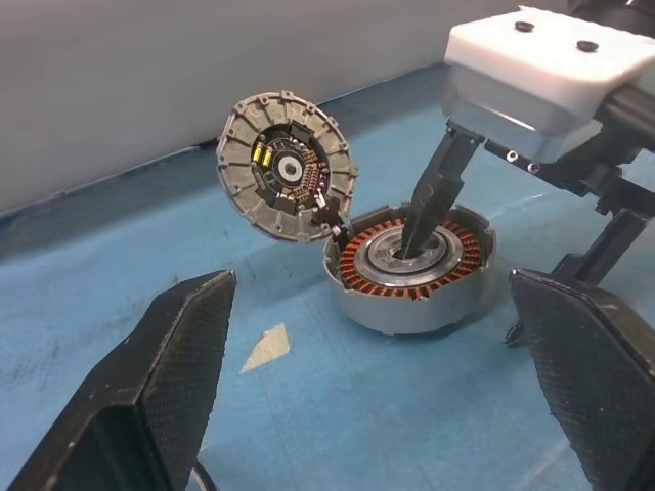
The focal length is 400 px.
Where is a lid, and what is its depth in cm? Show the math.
Pixel: (282, 152)
Edge pixels: (223, 133), (351, 200)
Size in the image = √((351 - 223)² + (200 - 133)²) = 144 px
True size ≈ 8.7 cm
Distance = focal length × true size / size in the image = 400 × 8.7 / 144 = 24.2 cm
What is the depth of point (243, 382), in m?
0.207
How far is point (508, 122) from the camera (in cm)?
12.0
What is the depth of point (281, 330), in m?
0.233
